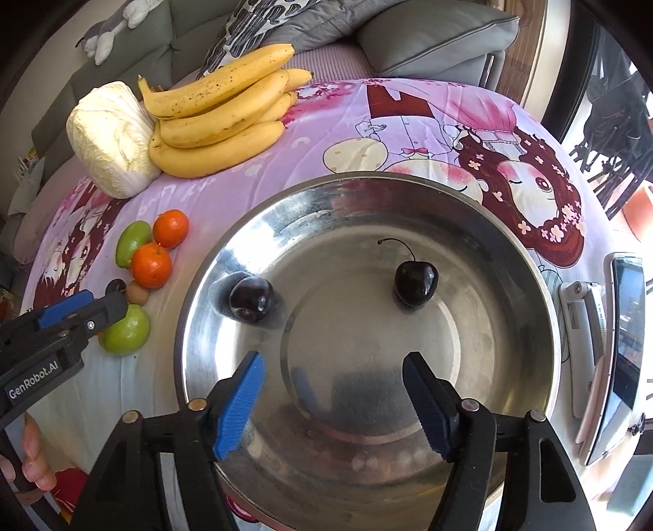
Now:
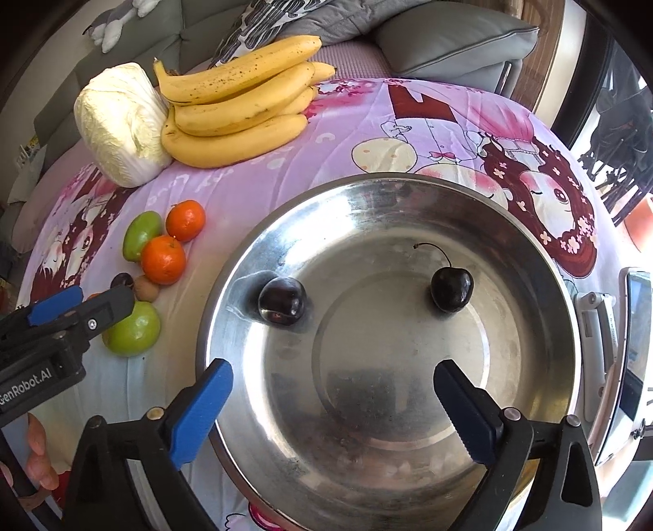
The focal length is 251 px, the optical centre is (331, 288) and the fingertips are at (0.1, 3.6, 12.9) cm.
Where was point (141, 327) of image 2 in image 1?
[132, 328]
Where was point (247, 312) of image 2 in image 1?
[222, 310]
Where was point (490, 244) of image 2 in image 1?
[460, 236]
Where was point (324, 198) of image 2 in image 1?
[289, 201]
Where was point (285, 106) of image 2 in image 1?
[262, 114]
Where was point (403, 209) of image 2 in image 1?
[369, 206]
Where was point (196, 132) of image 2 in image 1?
[180, 144]
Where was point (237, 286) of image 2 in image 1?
[212, 287]
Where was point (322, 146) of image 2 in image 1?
[296, 150]
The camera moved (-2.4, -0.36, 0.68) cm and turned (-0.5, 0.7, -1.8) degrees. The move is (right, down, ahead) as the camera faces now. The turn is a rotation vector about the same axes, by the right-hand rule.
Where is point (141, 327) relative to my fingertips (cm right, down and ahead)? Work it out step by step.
In image 1: (132, 328)
Lens distortion: too large to triangulate
Depth by eye ≈ 14.3 cm
Right of the camera ≈ -13.8 cm
Down from the camera ≈ 2.9 cm
From the fingertips = (right, down, depth) − fingertips = (-13.8, 2.9, 14.3) − (0.1, 3.6, 12.9) = (-13.9, -0.7, 1.4) cm
Between the fingers? no
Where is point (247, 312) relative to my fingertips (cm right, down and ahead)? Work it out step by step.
In image 1: (222, 310)
Lens distortion: too large to triangulate
Depth by eye ≈ 14.7 cm
Right of the camera ≈ -5.1 cm
Down from the camera ≈ 1.5 cm
From the fingertips = (right, down, depth) − fingertips = (-5.1, 1.5, 14.7) − (0.1, 3.6, 12.9) = (-5.2, -2.1, 1.8) cm
Between the fingers? no
